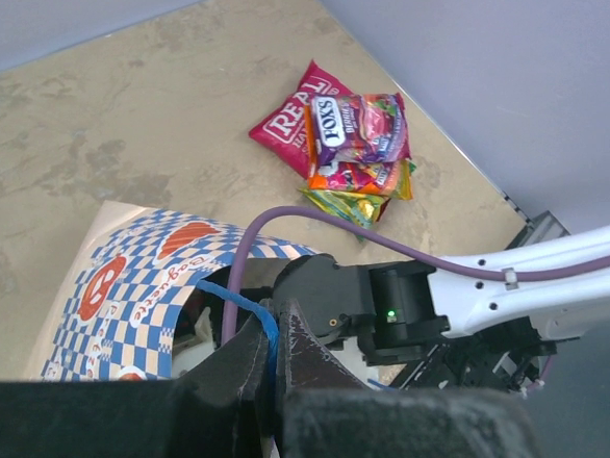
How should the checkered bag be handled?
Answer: Grip it gently by its edge so the thin material doesn't tear or get crushed.
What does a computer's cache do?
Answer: It keeps frequently used data close at hand so it can be accessed faster.
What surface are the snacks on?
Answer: They are on a mottled beige surface.
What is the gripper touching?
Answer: Apparently the blue-and-white checkered bag
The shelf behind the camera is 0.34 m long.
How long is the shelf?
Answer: The shelf is 0.34 m long.
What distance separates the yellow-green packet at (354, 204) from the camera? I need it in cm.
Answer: 61.6
